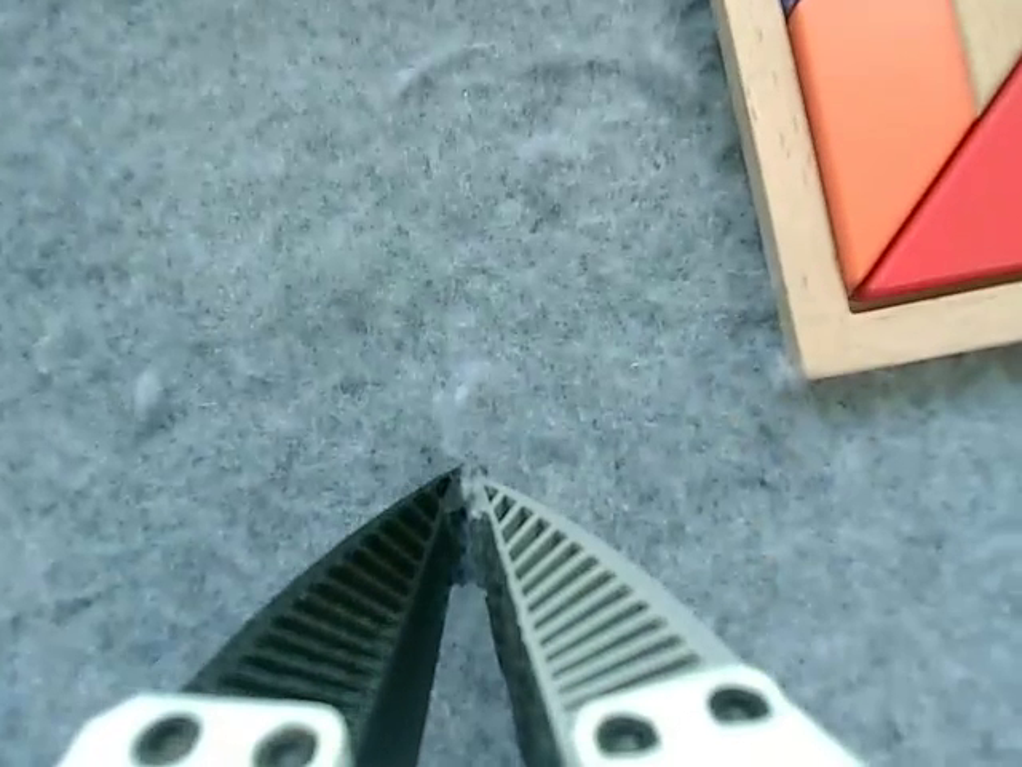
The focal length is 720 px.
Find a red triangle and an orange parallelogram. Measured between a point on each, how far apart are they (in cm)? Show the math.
Red triangle: at (960, 238), depth: about 11.9 cm
Orange parallelogram: at (882, 63), depth: about 12.2 cm
Gap in the image plane: about 3.2 cm
Depth gap = 12.2 - 11.9 = 0.3 cm
Distance = sqrt(gap in the image plane^2 + depth gap^2) = sqrt(3.2^2 + 0.3^2) = 3.2 cm
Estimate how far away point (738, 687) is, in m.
0.08
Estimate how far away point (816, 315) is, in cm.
12.2
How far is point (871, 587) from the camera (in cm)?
12.5
